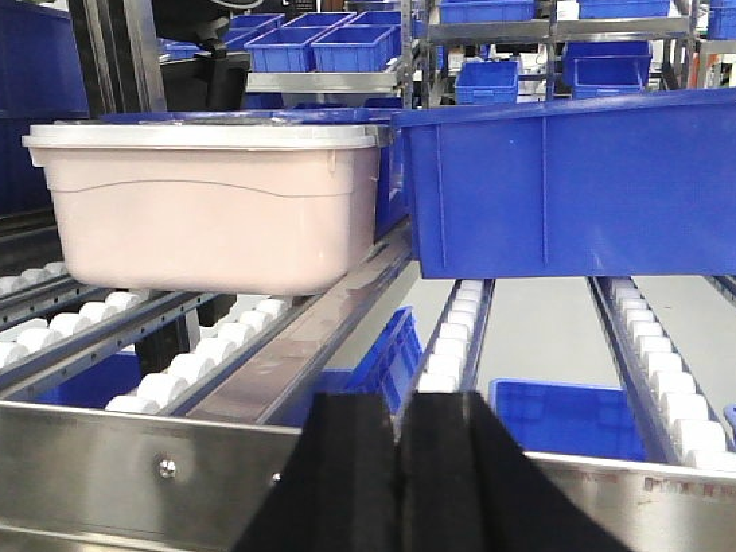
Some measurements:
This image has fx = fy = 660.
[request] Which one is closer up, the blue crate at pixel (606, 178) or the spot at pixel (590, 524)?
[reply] Closer: the spot at pixel (590, 524)
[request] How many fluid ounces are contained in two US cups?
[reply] 16 fluid ounces
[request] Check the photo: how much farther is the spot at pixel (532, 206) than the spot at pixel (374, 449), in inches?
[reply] The gap is 20.9 in.
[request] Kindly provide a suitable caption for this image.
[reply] A gripper faces storage containers on a roller rack.
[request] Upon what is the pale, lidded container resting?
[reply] The pale, lidded container is resting on a rack fitted with rows of white rollers.
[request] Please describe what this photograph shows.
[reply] The photograph shows a pale pink lidded container and a large blue bin on metal roller tracks with white wheels, with the dark gripper in the foreground and shelves of blue bins in the background.
